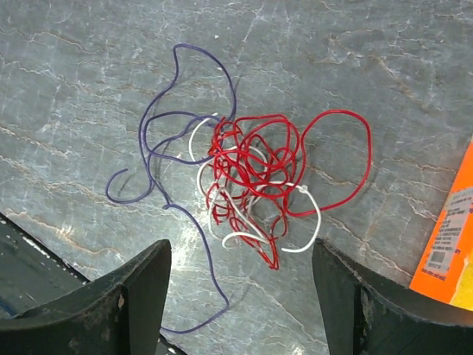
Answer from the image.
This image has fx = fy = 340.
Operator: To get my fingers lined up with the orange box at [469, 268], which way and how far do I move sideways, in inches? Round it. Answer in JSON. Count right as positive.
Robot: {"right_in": 4}
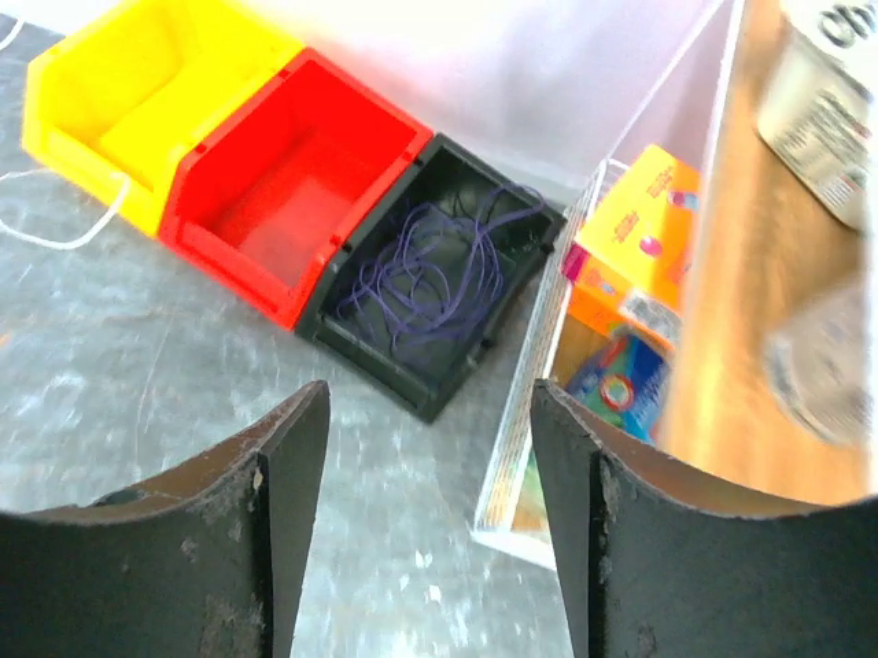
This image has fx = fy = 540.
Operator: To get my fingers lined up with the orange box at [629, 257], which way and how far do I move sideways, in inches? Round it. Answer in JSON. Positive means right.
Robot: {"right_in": 5}
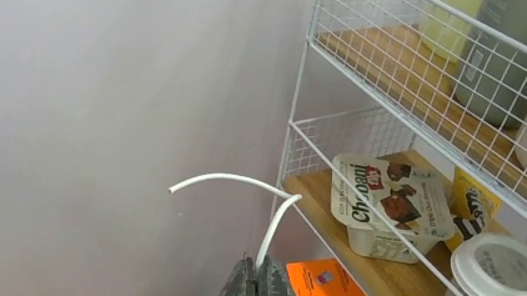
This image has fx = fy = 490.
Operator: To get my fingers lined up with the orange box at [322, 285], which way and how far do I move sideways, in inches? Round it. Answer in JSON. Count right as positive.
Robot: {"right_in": 3}
